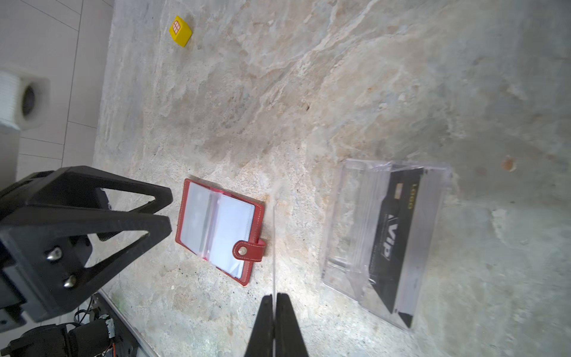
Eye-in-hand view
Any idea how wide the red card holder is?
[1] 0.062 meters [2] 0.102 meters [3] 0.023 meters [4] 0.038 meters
2
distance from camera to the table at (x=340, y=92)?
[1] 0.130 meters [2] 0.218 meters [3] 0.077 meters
2
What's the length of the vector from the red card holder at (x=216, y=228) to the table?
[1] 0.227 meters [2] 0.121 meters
1
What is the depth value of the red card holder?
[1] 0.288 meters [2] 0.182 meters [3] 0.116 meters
1
